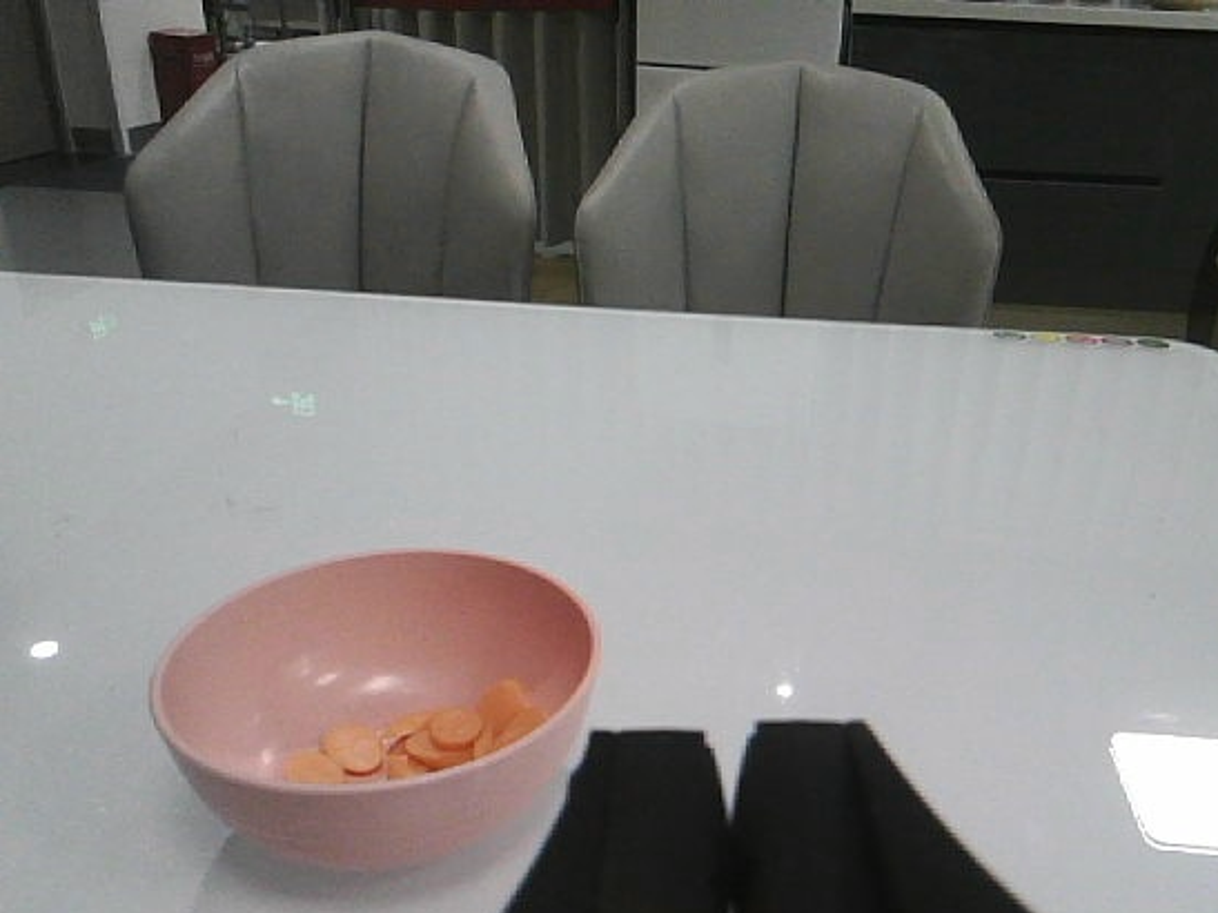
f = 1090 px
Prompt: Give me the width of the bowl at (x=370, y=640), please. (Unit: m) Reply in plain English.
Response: My estimate is 0.123 meters.

